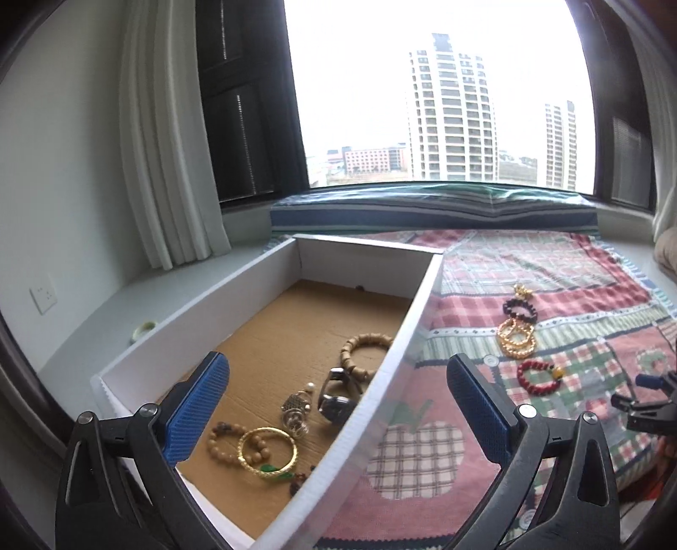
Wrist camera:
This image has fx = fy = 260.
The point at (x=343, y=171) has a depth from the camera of 35 inches.
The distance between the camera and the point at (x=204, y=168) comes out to 27 inches.
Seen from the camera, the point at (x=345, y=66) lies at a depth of 27 inches.
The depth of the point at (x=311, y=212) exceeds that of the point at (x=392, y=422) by 20 inches.
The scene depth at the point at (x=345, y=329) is 16 inches.
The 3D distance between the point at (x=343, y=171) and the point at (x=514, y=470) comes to 37 inches.
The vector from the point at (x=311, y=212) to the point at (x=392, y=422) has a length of 26 inches.
